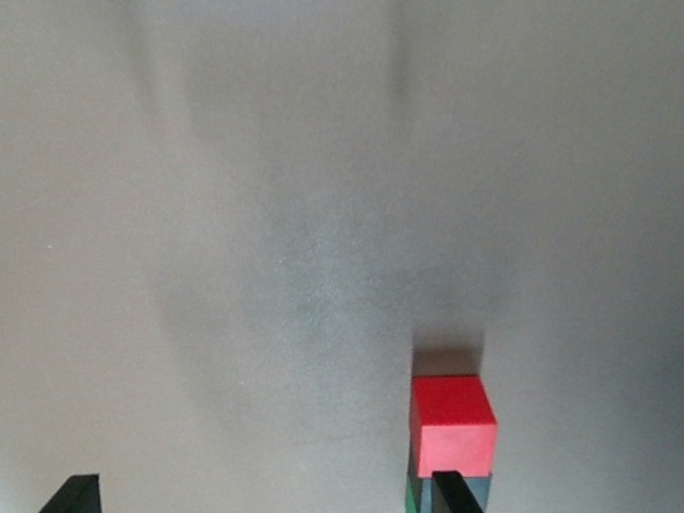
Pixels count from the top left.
How far do I need to slide sideways to line up with the red cube located at (454, 425)? Answer in cm. 8.1cm to the right
In the approach direction, what's the distance between the fingertips and the red cube located at (454, 425)? Answer in cm. 9.1cm
